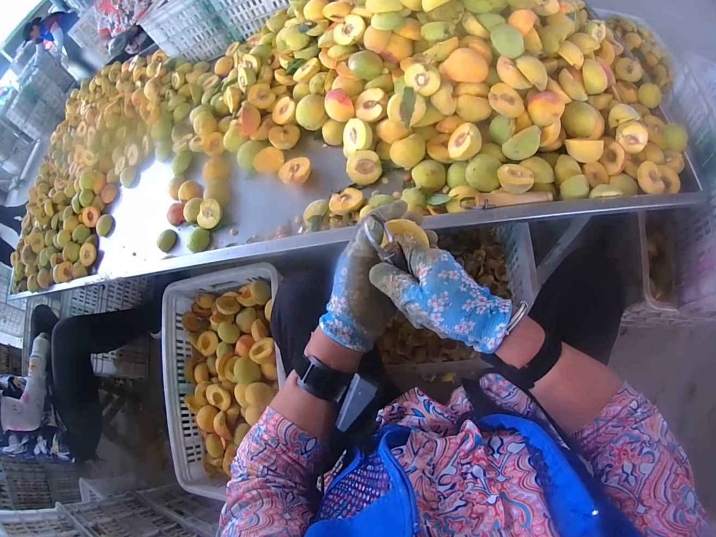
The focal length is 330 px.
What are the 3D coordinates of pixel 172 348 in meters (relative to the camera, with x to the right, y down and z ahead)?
(-0.476, 0.202, 0.737)

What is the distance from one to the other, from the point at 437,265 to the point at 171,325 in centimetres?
73.9

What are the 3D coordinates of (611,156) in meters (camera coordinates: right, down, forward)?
(0.416, -0.188, 0.412)

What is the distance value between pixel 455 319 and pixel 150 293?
1.196 metres

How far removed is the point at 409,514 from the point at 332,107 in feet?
1.886

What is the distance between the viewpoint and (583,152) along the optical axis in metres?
0.402

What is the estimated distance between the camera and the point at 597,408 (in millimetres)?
242

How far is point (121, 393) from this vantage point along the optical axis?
101.8cm

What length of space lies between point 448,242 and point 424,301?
57.5cm

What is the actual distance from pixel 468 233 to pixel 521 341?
1.916 ft

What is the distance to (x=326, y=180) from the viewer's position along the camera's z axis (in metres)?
0.578

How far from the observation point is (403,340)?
0.676 metres

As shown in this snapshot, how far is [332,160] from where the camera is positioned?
1.946 feet

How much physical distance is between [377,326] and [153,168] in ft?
2.597

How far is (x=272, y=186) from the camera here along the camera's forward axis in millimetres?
613

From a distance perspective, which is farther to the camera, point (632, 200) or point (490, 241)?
point (490, 241)

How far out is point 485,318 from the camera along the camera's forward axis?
0.279 metres

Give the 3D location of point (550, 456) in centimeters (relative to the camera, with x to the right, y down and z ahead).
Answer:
(13.3, 13.6, 18.0)

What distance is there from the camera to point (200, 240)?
24.02 inches
